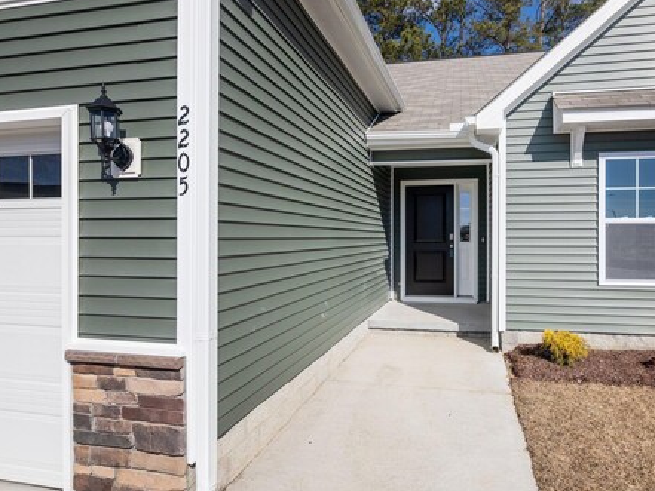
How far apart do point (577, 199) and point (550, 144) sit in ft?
2.38

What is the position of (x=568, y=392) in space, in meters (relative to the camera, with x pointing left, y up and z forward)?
(-2.28, -1.39, 3.87)

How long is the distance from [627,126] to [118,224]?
5079 mm

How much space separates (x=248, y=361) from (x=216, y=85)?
1.75 metres

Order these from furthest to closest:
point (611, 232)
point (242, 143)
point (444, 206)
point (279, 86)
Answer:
point (444, 206)
point (611, 232)
point (279, 86)
point (242, 143)

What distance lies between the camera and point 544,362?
4.49m

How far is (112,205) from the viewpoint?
2.54 metres

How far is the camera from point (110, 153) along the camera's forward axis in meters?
2.47

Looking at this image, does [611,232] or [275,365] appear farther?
[611,232]

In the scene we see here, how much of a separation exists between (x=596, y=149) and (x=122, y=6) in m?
4.77

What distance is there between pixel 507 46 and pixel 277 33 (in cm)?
1455

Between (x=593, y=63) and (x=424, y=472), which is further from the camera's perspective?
(x=593, y=63)

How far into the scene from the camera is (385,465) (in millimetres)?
2911

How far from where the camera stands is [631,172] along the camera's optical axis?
460 cm

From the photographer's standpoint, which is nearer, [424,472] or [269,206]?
[424,472]

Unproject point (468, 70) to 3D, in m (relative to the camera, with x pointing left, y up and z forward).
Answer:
(-3.06, 3.78, 8.97)

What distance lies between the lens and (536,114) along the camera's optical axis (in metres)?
4.90

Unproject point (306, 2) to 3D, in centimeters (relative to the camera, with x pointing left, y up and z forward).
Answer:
(17, 215, 382)

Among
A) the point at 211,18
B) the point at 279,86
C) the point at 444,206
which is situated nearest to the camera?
the point at 211,18

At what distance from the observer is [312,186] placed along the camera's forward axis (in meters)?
4.23

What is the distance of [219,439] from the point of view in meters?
2.65

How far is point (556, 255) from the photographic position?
4.90 meters

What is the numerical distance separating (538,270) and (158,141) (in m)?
4.37
